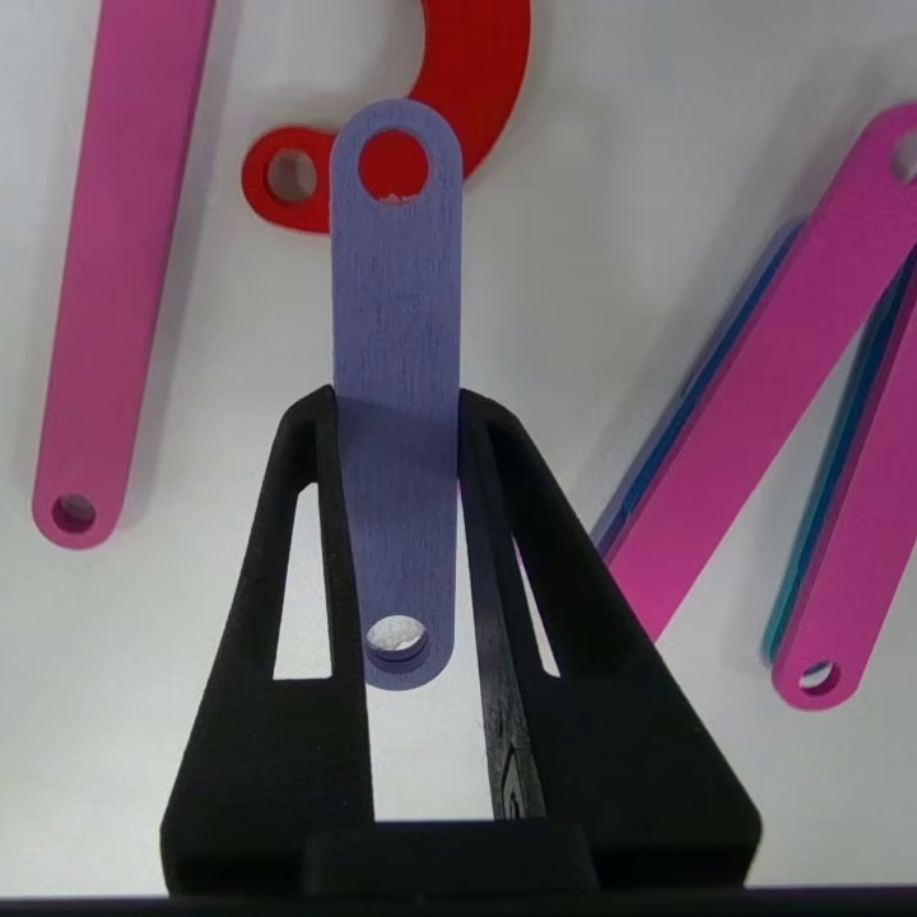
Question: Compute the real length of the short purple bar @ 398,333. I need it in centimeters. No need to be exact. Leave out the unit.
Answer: 9

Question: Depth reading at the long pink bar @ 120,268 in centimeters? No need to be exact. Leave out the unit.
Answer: 15

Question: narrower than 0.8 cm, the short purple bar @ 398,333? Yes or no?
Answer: No

